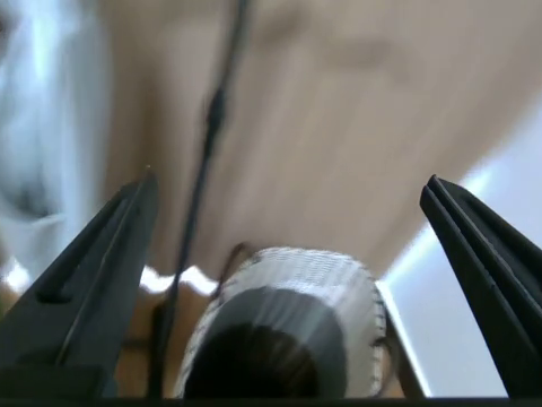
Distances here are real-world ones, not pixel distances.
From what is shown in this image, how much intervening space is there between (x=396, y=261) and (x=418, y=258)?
0.319ft

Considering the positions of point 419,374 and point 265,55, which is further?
point 419,374

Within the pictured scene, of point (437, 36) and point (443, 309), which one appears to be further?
point (443, 309)

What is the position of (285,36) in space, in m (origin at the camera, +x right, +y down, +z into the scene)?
(0.028, -0.339, 0.749)

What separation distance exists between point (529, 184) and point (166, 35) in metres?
0.85

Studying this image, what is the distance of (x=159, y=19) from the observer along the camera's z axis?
66.1 cm

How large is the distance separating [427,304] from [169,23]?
1036 mm

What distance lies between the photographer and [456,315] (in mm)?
1039

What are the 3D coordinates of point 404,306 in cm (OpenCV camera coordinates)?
(44.2, 34.2, 122.2)

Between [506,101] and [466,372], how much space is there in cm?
70.9

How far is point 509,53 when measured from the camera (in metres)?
0.79

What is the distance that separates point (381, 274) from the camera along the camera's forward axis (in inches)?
51.96

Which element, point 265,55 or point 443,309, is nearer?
point 265,55

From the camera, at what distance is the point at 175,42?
2.282 ft

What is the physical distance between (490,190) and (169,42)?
83.9 centimetres

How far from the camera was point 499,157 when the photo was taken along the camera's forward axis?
0.92 meters

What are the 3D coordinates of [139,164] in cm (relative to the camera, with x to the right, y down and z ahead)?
(-32.2, -9.5, 89.4)

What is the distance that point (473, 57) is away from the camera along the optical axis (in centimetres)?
79.9

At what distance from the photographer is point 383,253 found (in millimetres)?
1271

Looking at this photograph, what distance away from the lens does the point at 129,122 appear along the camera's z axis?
31.47 inches

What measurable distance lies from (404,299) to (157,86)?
3.263ft
